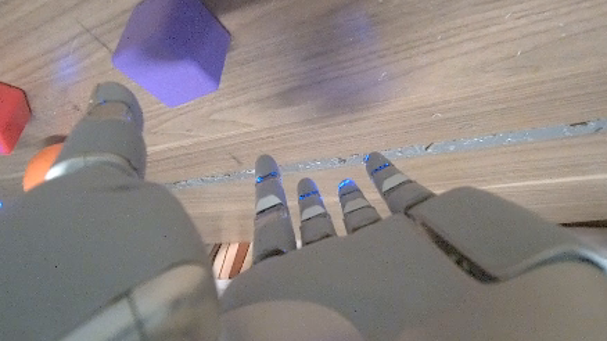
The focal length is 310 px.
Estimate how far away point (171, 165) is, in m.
0.353
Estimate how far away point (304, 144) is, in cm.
29.4
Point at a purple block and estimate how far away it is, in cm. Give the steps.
Location: (169, 54)
Edges: (134, 9), (214, 89)
Span in pixels = sqrt((214 - 134)^2 + (89 - 9)^2) = 113 px
Actual span ≈ 5.8 cm
Depth = focal length * actual span / span in pixels = 310 * 5.8 / 113 = 15.9 cm
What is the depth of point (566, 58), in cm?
18.9
